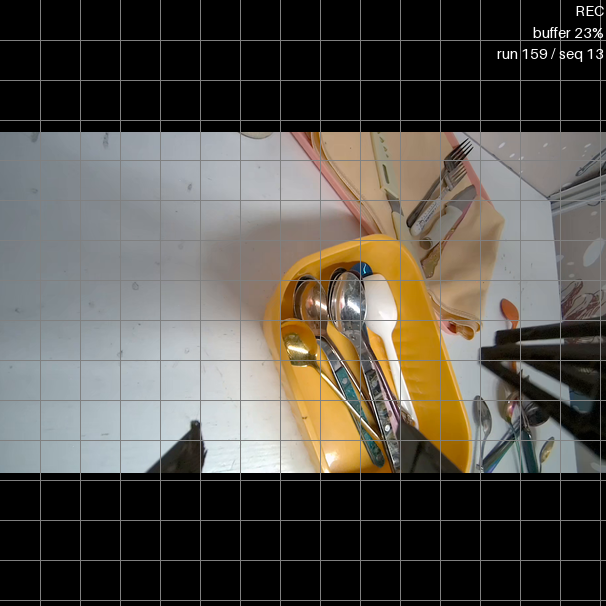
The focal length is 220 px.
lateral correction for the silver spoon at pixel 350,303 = Right
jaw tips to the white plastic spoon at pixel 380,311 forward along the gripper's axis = 154 millimetres
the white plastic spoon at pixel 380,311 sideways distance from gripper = Right by 88 millimetres
